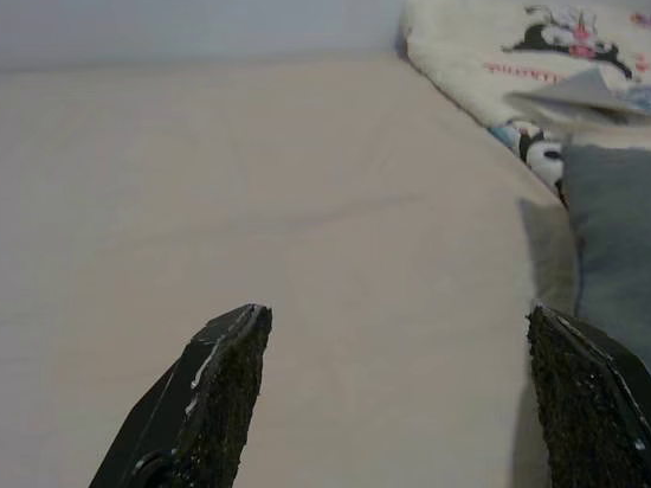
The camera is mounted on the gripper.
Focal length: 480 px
### If you stretched a string from point column 46, row 225 straight to point column 450, row 432, how long would it be in mm? No need to be exact.
376 mm

### Check whether point column 550, row 333 lies at a greater depth than point column 426, row 101. Write 1 for yes and 0 for no.
0

### How far is point column 500, row 254 beyond point column 450, row 432 as seen from the camera in mm? No need to be exact.
136 mm

